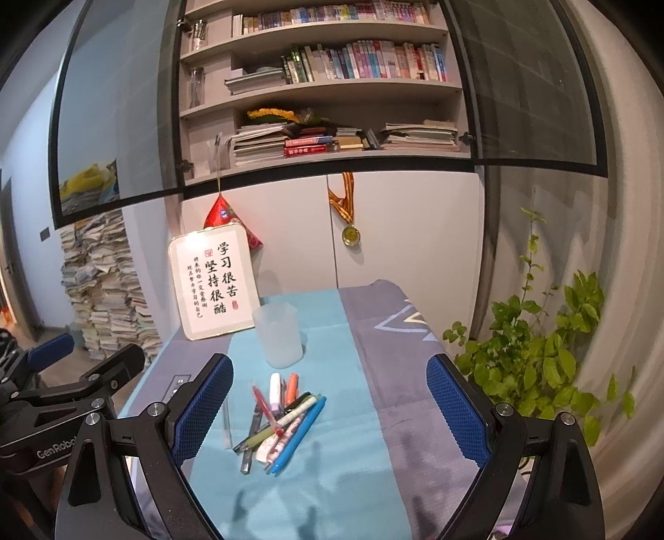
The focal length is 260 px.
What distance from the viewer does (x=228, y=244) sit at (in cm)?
54.8

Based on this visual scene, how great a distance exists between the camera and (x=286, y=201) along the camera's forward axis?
76.5cm

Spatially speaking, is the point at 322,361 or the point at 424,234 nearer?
the point at 322,361

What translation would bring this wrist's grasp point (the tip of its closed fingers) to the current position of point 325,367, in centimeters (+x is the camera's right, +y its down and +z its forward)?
(-0.9, 10.6, 29.0)

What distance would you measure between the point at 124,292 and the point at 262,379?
1.03 metres

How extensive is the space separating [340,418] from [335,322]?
251 mm

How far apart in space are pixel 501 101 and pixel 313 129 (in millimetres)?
692

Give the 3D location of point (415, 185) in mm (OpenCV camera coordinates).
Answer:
(270, -310, 738)

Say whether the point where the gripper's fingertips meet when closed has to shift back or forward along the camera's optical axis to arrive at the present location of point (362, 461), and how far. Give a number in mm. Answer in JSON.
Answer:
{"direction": "forward", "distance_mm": 118}

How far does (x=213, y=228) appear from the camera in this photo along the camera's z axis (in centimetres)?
54.1

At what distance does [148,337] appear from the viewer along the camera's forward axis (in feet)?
3.37

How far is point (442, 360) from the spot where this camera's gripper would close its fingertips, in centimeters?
5.6

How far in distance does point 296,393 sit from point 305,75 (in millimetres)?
1001

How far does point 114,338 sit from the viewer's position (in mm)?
1049

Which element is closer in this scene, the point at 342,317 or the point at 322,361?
the point at 322,361

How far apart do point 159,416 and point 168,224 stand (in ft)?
2.83

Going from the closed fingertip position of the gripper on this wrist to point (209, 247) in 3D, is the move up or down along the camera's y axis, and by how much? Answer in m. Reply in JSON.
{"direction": "up", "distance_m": 0.118}

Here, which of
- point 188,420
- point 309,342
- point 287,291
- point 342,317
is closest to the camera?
point 188,420

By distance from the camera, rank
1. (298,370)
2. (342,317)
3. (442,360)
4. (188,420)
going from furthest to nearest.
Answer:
1. (342,317)
2. (298,370)
3. (442,360)
4. (188,420)

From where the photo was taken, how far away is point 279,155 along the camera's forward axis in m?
0.76

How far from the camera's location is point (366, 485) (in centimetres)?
21.4

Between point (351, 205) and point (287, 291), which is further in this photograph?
point (287, 291)

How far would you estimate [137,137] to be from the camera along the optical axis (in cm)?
59.1

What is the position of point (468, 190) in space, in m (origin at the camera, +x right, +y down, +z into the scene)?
(0.469, -0.316, 0.733)

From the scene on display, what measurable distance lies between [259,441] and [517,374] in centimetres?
58.8

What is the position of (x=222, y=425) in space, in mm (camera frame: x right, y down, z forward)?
(-155, 204, 304)

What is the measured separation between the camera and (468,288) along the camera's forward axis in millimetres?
875
